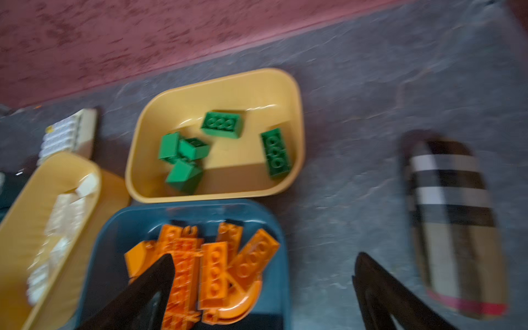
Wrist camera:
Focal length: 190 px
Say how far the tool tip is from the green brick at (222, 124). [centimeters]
about 23.7 centimetres
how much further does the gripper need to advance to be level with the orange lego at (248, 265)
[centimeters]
about 7.8 centimetres
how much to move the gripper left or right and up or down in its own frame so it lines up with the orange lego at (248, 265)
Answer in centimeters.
left 1.5 centimetres / down 10.7 centimetres
